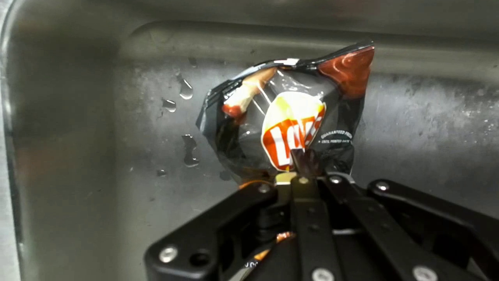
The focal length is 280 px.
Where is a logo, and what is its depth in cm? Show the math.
Pixel: (297, 109)
Edge pixels: (271, 163), (305, 93)
Size in pixels = sqrt((305 - 271)^2 + (163 - 93)^2) = 78 px
Physical size: about 4.5 cm
Distance from the camera = focal length * physical size / size in pixels = 280 * 4.5 / 78 = 16.2 cm
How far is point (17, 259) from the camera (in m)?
0.17
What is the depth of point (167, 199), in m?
0.29
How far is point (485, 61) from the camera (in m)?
0.23
